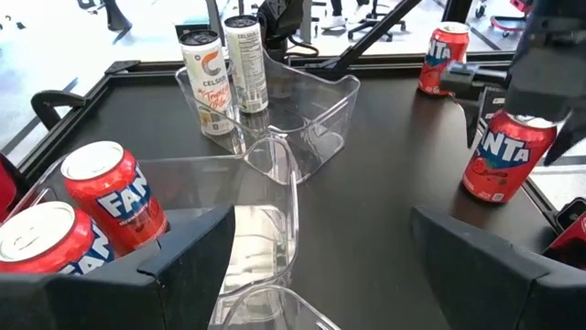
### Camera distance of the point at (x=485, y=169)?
37.1 cm

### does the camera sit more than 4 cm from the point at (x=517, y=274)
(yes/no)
Yes

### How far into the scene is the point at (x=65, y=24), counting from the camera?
316.5 cm

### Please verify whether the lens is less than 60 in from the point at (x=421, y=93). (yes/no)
Yes

